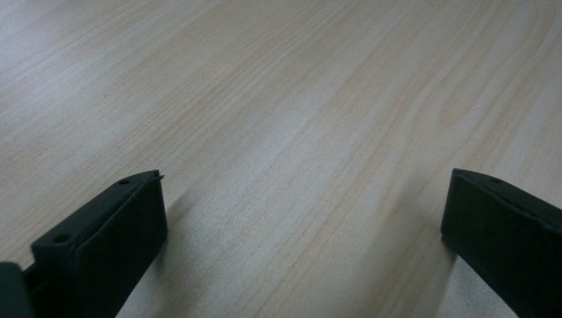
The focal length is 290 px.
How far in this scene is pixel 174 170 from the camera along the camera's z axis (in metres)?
0.10

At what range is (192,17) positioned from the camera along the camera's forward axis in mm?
146

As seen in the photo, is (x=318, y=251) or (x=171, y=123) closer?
(x=318, y=251)

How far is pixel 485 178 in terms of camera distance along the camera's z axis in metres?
0.07

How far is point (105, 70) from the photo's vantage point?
128 mm

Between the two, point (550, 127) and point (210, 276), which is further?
point (550, 127)

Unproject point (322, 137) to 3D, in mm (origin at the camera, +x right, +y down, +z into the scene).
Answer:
(17, -8, 113)

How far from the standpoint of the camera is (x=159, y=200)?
0.254 ft

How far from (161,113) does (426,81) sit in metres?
0.12

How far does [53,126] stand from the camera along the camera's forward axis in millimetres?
114

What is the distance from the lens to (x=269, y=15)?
0.15 meters

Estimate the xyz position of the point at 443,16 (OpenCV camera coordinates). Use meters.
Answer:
(0.086, -0.075, 0.150)

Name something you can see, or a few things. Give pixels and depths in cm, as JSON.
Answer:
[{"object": "table", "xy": [279, 100], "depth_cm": 12.1}]

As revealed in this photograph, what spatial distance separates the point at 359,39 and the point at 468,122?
63mm

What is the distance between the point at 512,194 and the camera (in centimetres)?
6.6

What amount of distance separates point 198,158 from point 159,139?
18 mm

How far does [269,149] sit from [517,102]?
0.11 metres

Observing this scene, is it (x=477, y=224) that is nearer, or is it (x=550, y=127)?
(x=477, y=224)
